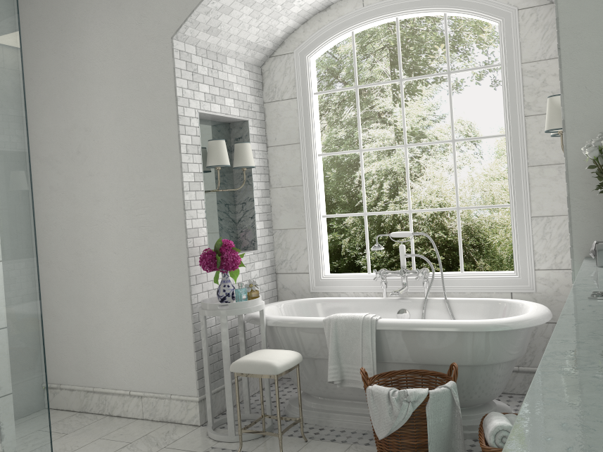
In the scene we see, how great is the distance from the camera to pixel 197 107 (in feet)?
15.0

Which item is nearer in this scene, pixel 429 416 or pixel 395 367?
pixel 429 416

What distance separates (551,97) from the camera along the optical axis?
358 centimetres

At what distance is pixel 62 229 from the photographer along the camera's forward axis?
4.95 m

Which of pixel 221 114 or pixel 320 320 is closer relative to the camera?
pixel 320 320

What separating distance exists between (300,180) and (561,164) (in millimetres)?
2075

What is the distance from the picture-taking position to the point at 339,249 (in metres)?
10.8

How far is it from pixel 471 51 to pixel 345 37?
5.09 m

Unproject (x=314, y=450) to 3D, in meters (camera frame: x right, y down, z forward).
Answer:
(0.08, 1.38, 3.87)

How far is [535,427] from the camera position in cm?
99

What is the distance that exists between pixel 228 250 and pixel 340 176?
258 inches

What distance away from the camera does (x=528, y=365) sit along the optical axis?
4.57 meters

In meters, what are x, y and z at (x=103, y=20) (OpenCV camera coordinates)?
(-1.47, -1.53, 4.63)

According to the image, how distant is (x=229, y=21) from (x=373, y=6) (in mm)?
1180

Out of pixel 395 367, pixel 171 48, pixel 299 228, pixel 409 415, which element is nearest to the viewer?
pixel 409 415

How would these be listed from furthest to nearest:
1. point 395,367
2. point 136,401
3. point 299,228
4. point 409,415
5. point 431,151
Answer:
point 431,151 > point 299,228 > point 136,401 > point 395,367 > point 409,415

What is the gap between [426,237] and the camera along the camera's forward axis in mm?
10071

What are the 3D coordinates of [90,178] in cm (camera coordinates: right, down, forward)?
(-161, -36, 479)

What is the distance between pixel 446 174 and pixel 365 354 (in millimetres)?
6458

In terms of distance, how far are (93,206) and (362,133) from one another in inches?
252

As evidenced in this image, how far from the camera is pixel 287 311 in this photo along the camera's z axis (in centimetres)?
492

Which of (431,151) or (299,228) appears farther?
(431,151)

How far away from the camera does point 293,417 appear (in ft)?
13.2
